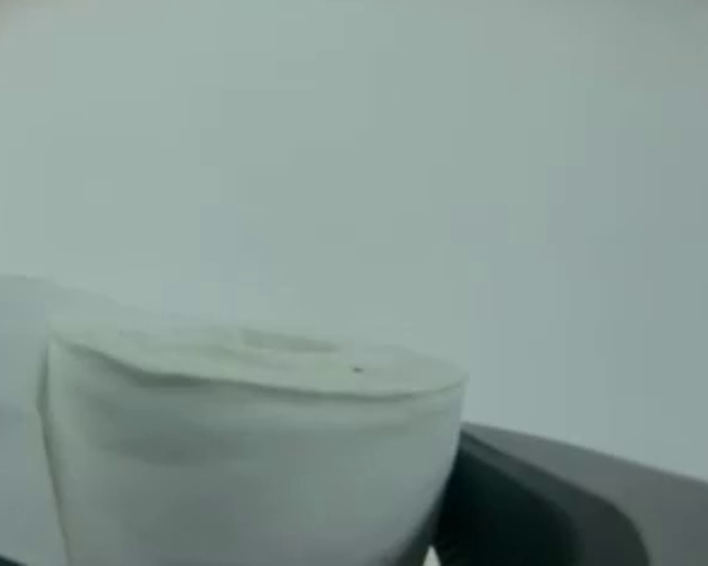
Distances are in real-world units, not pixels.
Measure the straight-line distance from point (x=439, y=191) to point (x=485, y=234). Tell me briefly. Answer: My estimate is 85 mm.
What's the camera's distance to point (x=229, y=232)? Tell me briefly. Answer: Point (x=229, y=232) sits about 476 mm away.
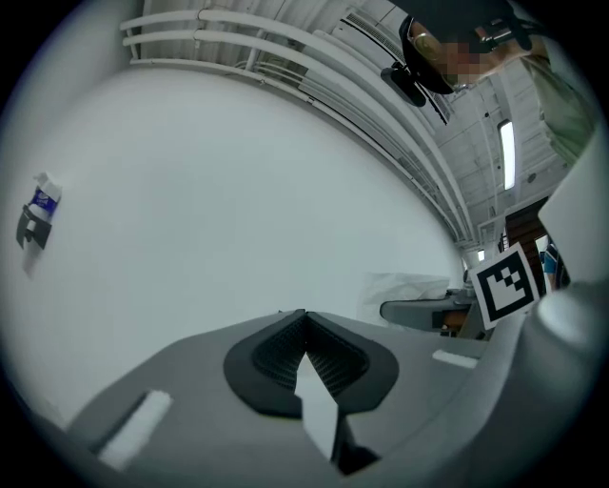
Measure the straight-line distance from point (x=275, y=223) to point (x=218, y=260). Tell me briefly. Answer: My estimate is 236 mm.
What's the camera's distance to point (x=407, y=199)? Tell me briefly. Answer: Point (x=407, y=199) sits about 1365 mm away.
